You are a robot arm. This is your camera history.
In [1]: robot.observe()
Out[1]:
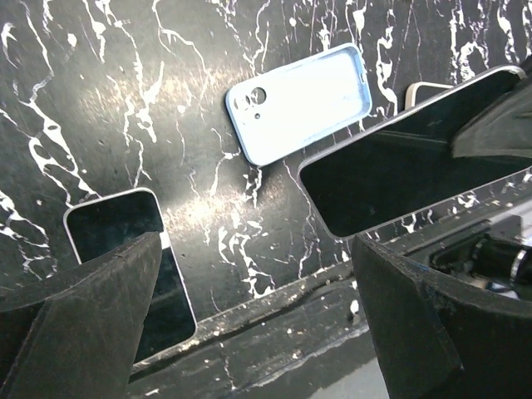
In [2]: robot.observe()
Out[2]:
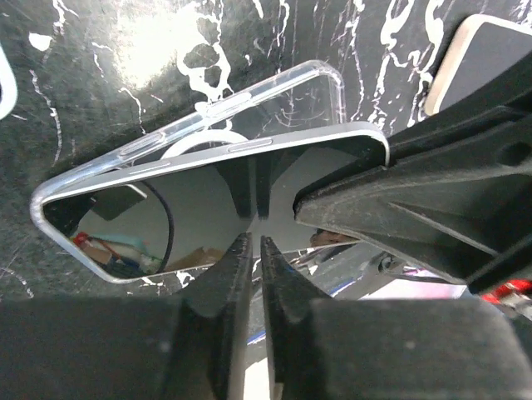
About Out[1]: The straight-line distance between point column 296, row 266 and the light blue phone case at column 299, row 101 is 17.0 cm.
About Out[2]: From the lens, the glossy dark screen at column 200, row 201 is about 14.0 cm away.
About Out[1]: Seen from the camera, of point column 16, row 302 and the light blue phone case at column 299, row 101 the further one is the light blue phone case at column 299, row 101.
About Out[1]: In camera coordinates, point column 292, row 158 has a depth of 32.8 cm.
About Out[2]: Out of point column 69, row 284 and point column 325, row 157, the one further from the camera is point column 69, row 284.
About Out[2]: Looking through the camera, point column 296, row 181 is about 13.6 cm away.
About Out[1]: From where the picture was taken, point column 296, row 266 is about 35.0 cm away.
